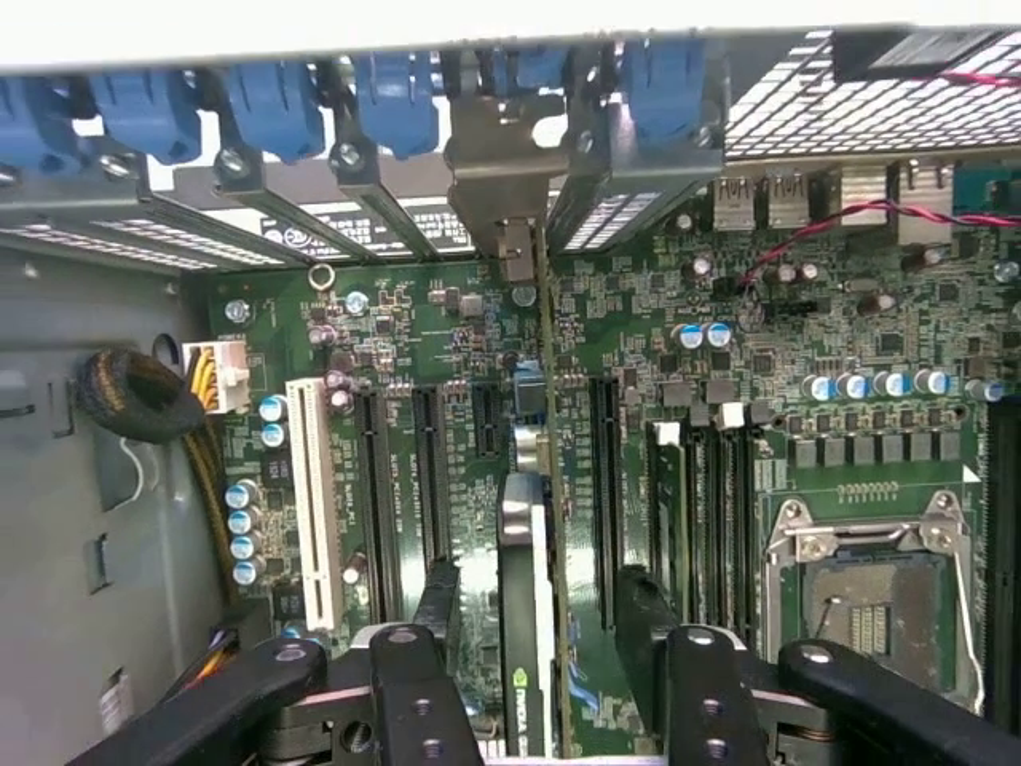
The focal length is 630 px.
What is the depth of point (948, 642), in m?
0.230
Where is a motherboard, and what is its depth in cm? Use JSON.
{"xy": [768, 442], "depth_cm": 22.4}
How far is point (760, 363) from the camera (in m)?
0.221
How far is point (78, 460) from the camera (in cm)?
16.1
